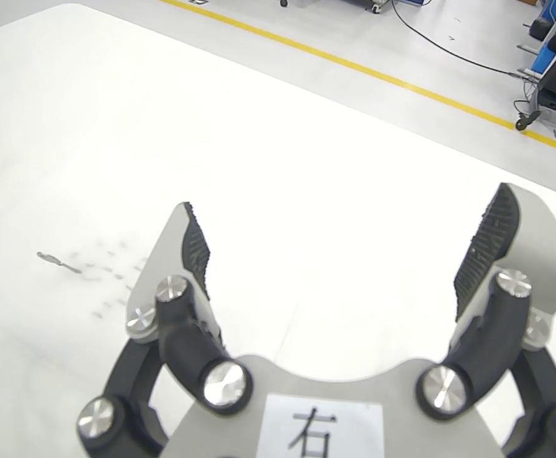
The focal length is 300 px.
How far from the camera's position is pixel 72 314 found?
276mm

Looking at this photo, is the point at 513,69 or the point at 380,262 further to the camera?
the point at 513,69

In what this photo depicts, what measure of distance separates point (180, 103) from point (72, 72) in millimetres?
189

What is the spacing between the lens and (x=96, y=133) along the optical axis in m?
0.39

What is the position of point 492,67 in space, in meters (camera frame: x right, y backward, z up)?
(1.878, -2.117, 1.404)

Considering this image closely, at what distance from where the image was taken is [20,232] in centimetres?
31.4

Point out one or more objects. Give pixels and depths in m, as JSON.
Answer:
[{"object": "key", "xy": [59, 263], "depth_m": 0.299}]

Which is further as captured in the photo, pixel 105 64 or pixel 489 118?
pixel 489 118

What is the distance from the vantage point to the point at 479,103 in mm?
1799

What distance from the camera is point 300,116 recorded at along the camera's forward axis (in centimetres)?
42.4

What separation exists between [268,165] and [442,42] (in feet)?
9.72

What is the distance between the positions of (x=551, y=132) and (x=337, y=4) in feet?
7.38

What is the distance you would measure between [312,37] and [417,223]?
92.76 inches

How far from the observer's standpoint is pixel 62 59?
0.47 m

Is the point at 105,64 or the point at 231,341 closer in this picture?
the point at 231,341

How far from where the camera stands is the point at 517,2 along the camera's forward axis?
134.11 inches

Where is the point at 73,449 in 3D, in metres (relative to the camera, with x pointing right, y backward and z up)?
(-0.144, -0.232, -0.155)

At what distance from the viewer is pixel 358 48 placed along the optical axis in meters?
2.10
